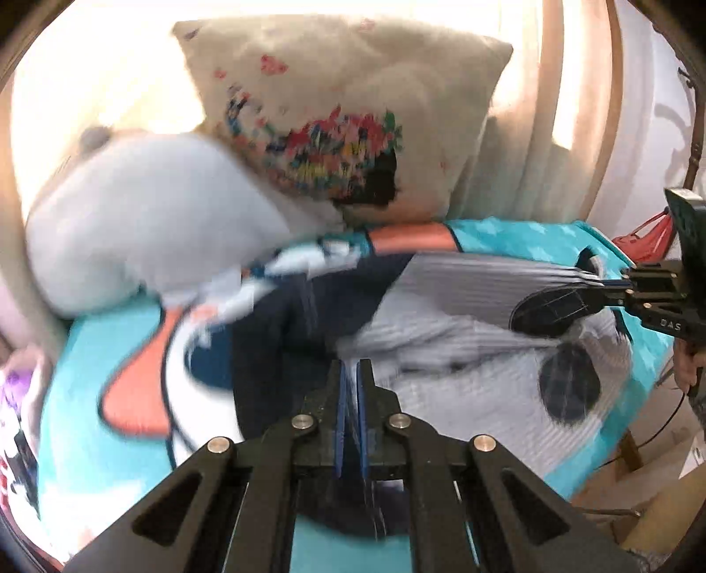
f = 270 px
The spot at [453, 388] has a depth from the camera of 20.6 cm.
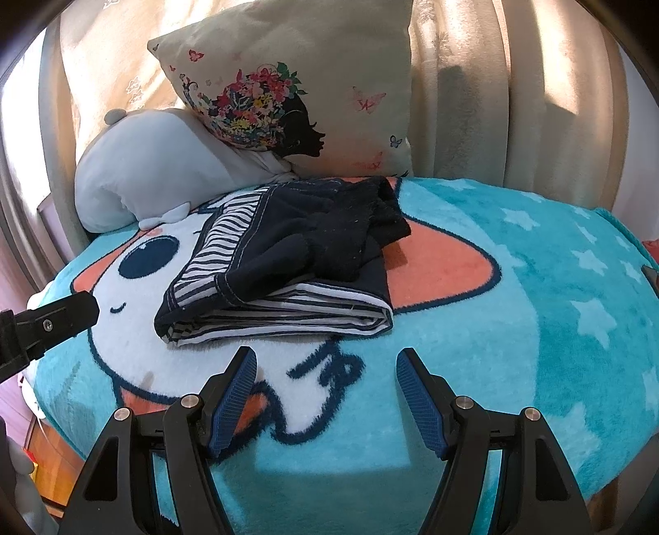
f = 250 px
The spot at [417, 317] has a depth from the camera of 15.2 cm.
